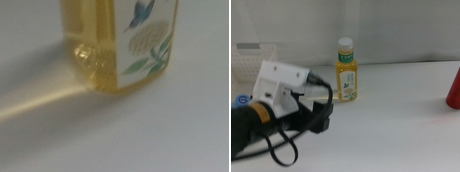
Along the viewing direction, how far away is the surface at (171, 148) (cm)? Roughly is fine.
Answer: 32
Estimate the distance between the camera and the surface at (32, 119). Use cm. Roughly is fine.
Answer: 34
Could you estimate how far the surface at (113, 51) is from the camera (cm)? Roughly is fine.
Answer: 32
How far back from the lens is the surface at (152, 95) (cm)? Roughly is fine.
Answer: 34
